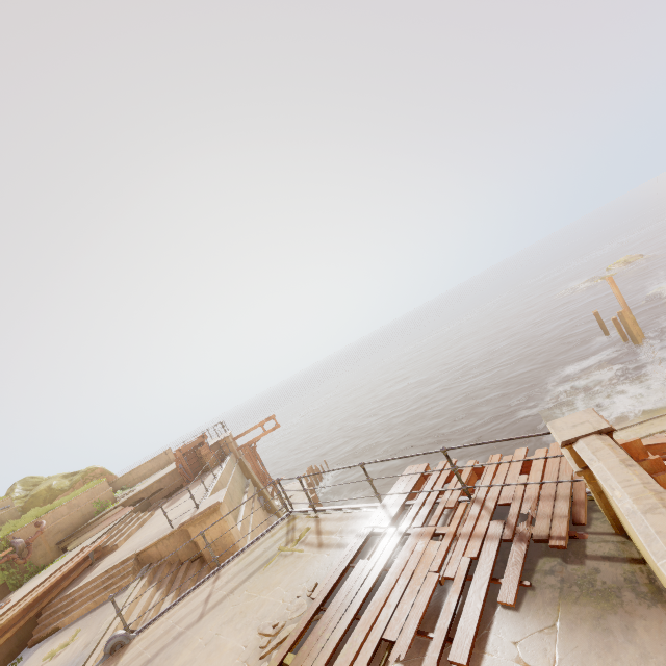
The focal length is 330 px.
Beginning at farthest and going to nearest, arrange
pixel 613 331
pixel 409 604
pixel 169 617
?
pixel 613 331, pixel 169 617, pixel 409 604

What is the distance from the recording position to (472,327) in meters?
78.4

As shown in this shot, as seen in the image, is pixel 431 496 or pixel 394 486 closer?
pixel 431 496

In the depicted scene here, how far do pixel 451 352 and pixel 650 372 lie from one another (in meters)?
43.4

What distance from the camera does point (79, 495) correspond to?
666 inches

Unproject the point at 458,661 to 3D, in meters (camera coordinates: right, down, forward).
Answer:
(1.24, 3.25, 3.29)

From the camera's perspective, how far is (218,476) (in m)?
16.5

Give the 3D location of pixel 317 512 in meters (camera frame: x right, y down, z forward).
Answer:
(-0.38, 4.48, 8.31)

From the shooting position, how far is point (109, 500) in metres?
18.4

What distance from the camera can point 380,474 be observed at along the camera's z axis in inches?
1111

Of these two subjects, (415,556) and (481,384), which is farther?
(481,384)

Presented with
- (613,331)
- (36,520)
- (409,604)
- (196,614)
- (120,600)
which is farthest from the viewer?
(613,331)

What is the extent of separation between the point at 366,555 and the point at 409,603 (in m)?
1.65

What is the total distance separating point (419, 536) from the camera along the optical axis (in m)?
5.29

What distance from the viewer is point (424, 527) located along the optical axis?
5520 mm

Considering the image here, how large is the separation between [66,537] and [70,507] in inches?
58.4

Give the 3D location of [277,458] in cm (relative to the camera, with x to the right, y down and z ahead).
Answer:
(-912, 2055, 5456)

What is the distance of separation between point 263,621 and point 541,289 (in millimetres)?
89259

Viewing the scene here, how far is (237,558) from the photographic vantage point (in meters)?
8.23

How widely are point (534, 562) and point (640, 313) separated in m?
39.1

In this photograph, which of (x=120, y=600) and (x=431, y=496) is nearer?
(x=431, y=496)

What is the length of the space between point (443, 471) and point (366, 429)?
37864 millimetres

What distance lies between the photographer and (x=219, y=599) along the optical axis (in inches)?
270
